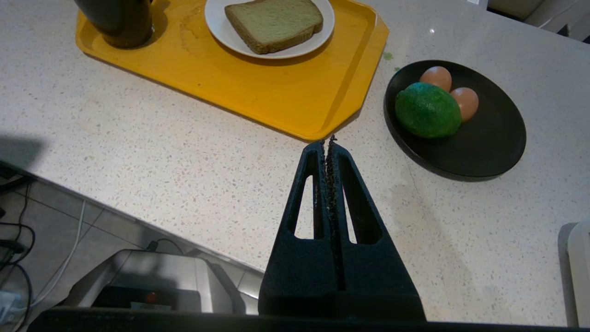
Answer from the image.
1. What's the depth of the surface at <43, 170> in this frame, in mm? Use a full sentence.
In this image, the depth of the surface at <43, 170> is roughly 334 mm.
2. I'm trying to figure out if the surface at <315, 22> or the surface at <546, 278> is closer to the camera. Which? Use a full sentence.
Out of the surface at <315, 22> and the surface at <546, 278>, closest to the camera is the surface at <546, 278>.
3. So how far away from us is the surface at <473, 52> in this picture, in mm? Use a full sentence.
The distance between the lens and the surface at <473, 52> is 496 mm.
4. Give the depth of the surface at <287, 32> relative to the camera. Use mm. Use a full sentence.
Along the camera's viewing axis, the surface at <287, 32> is 437 mm out.
